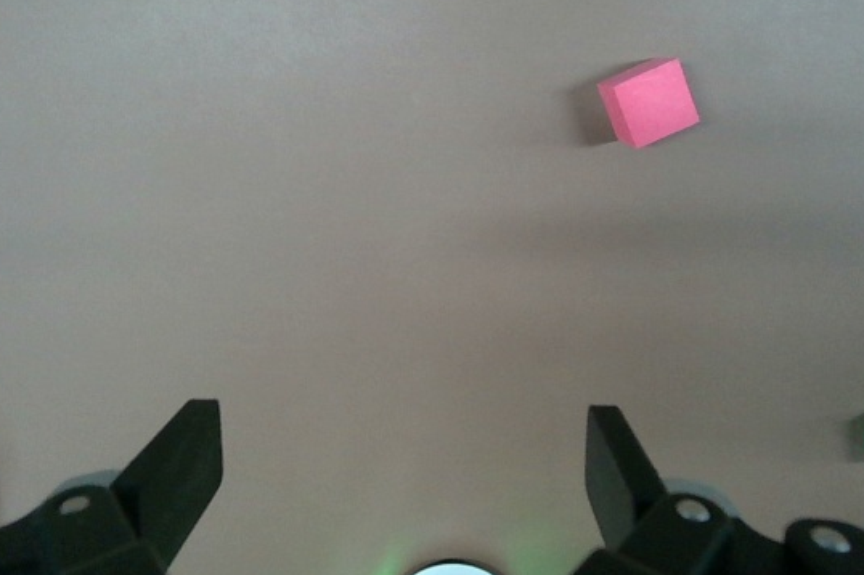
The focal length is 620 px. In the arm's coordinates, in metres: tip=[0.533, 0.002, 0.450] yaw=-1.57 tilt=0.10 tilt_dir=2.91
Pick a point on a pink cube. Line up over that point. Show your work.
Pink cube: pixel (648, 100)
Going straight down, the gripper lands at: (443, 181)
Gap right in the image ~ 0.178 m
Gap up in the image ~ 0.077 m
Image right, in the arm's axes = (cos(yaw), sin(yaw)) = (cos(-1.57), sin(-1.57)) = (0.001, -1.000)
Image up, in the arm's axes = (-sin(yaw), cos(yaw)) = (1.000, 0.001)
Move = gap right * image right + gap up * image up = 0.178 * (0.001, -1.000) + 0.077 * (1.000, 0.001) = (0.077, -0.178) m
Target = tip + move = (0.533, 0.002) + (0.077, -0.178) = (0.610, -0.176) m
Distance to move = sqrt(0.077**2 + (-0.178)**2) = 0.194 m
Lined up before the move (within 0.02 m)? 0.194 >= 0.02, so no
